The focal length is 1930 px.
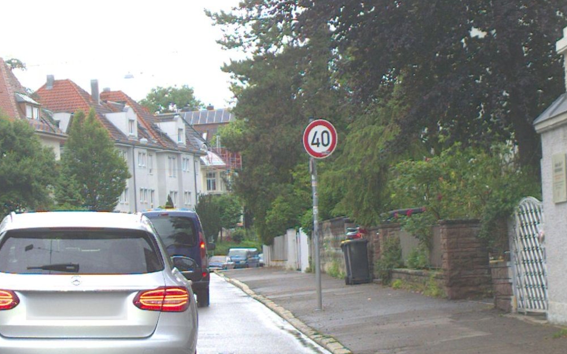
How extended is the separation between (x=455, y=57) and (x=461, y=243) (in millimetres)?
6785

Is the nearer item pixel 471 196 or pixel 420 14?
pixel 420 14

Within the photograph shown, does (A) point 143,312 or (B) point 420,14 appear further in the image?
(B) point 420,14

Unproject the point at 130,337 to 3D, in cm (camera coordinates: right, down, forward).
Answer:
(-103, 108, 1296)

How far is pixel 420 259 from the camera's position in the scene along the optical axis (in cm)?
3667

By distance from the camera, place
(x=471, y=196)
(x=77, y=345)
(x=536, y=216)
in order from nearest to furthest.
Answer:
(x=77, y=345), (x=536, y=216), (x=471, y=196)

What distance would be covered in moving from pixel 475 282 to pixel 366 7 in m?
6.87

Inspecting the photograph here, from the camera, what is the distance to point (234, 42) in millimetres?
79106

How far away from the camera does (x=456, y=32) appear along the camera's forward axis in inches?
923

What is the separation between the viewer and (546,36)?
874 inches

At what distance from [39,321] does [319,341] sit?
10.3 m

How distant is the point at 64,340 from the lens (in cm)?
1289

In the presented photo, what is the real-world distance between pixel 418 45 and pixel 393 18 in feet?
1.65

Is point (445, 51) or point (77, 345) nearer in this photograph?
point (77, 345)

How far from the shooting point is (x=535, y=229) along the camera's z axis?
901 inches

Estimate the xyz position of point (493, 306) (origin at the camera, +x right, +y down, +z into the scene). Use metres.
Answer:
(2.72, 1.68, 25.31)

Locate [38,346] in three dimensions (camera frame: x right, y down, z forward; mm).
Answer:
(-1636, 1130, 12835)

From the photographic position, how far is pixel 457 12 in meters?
23.4

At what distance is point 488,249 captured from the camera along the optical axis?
29298 mm

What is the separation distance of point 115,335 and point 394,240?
2695 cm

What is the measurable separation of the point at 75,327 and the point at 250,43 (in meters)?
65.9

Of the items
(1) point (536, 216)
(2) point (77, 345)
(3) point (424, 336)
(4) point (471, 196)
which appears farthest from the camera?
(4) point (471, 196)

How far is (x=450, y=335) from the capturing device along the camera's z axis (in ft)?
67.3
